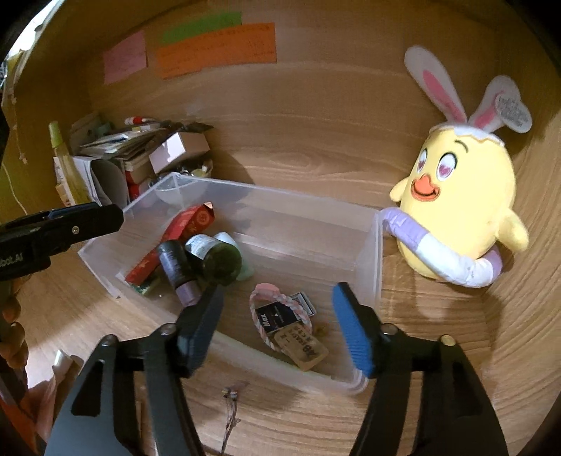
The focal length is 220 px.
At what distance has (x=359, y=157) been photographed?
0.921 feet

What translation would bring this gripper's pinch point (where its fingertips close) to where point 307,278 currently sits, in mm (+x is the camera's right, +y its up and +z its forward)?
(31, -12, 96)

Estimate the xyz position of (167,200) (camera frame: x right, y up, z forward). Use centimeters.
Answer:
(-14.2, 4.2, 25.6)

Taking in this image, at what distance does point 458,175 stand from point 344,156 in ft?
0.57

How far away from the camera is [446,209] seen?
5.88 inches

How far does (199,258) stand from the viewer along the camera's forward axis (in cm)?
18.5

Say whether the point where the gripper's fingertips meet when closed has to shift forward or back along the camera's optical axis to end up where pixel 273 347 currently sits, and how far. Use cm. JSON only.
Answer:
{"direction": "forward", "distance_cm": 3.0}

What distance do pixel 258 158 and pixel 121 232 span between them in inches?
8.94

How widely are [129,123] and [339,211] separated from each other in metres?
0.42

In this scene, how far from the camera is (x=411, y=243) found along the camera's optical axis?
0.17 meters

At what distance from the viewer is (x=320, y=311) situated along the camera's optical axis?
0.19 m

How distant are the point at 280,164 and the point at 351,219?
16.5 centimetres

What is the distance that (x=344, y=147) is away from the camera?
0.28 metres

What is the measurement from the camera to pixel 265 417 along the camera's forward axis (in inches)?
4.74

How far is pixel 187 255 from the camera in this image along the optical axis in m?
0.19

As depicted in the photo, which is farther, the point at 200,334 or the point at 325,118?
the point at 325,118

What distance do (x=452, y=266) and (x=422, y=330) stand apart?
0.08 m

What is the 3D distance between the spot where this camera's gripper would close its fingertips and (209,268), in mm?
83

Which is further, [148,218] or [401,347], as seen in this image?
[148,218]

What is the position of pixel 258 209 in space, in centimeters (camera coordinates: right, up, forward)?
(-2.0, 2.6, 24.0)

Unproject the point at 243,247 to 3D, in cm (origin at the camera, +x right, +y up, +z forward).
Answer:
(-4.0, -1.8, 26.1)

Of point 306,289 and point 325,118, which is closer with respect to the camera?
point 306,289

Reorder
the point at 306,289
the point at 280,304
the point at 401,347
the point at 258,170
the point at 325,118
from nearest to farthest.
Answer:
the point at 401,347 < the point at 280,304 < the point at 306,289 < the point at 325,118 < the point at 258,170

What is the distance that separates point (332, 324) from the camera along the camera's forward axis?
7.19 inches

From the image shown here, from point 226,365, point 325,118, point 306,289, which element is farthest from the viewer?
point 325,118

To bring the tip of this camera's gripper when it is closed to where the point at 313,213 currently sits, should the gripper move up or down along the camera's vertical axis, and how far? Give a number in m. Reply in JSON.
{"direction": "up", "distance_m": 0.056}

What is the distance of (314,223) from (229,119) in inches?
8.28
